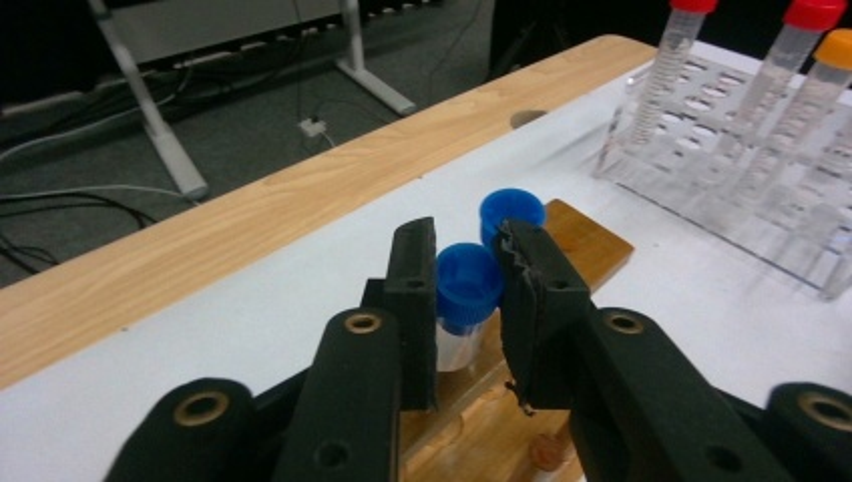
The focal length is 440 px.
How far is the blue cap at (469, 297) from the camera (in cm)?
9.2
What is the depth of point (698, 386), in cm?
5.6
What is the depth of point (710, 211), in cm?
27.2
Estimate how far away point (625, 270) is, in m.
0.257
